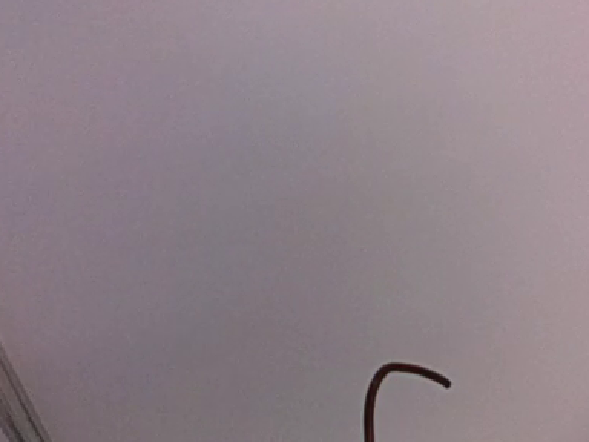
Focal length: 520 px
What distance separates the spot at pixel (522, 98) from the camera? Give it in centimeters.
40.1 cm

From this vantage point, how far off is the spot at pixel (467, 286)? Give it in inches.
17.9 in

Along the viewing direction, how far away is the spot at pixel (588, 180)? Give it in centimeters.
42.4 cm

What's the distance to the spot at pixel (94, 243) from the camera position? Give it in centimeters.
43.5 cm

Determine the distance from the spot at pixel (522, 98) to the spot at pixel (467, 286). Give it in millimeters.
175 mm

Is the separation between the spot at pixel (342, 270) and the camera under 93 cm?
Yep

